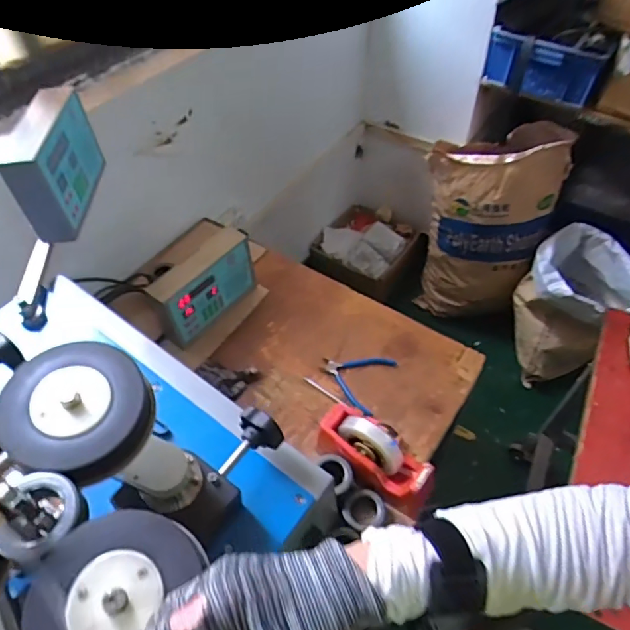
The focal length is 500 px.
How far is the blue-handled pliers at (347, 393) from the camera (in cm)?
100.4
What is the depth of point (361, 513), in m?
0.806
